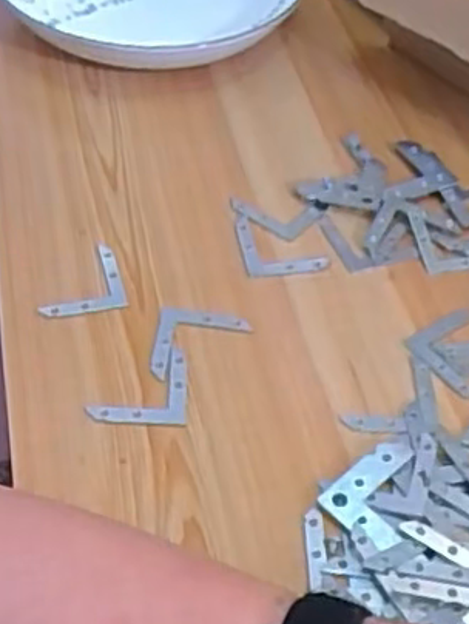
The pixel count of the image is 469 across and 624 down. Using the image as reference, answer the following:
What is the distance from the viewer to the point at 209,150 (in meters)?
0.53

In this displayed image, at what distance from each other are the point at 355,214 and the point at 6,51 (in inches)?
9.50

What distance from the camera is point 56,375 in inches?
16.29

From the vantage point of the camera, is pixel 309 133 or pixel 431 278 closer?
pixel 431 278

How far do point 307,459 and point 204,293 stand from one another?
106mm

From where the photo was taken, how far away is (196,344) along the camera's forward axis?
434 millimetres

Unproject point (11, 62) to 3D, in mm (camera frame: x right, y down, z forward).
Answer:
(-137, -153, 577)

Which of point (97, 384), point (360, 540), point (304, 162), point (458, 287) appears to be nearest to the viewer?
point (360, 540)

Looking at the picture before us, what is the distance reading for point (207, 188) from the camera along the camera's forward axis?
0.51 meters

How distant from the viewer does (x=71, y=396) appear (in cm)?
40.8

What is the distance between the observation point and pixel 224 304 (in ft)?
1.48

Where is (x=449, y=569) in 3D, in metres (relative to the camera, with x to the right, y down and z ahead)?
(0.081, 0.097, 0.357)

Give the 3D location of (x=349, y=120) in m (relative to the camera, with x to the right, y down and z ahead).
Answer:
(0.070, -0.117, 0.582)

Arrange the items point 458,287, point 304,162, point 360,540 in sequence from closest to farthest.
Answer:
point 360,540, point 458,287, point 304,162

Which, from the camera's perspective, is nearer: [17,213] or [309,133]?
[17,213]

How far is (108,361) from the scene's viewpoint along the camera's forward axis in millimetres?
425

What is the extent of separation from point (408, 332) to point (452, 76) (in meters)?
0.19

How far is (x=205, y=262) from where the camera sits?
1.557 feet

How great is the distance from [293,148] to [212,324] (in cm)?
14.9

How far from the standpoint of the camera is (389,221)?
1.672 feet

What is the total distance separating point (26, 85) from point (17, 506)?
335mm

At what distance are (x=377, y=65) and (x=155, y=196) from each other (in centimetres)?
19.3
